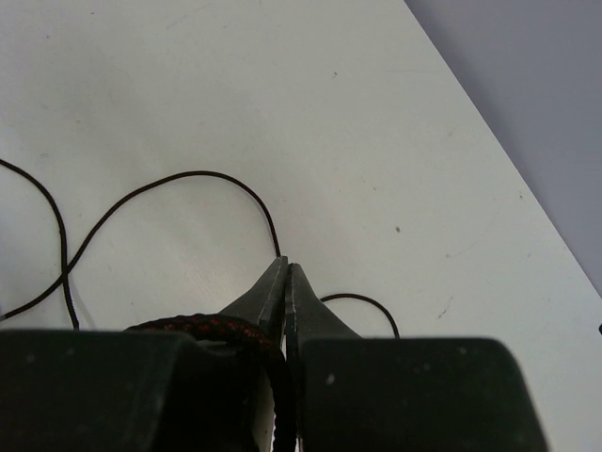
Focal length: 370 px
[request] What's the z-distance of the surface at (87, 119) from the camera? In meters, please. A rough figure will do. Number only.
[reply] 0.36
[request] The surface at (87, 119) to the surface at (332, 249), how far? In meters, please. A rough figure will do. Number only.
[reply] 0.29
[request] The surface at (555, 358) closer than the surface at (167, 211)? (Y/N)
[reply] N
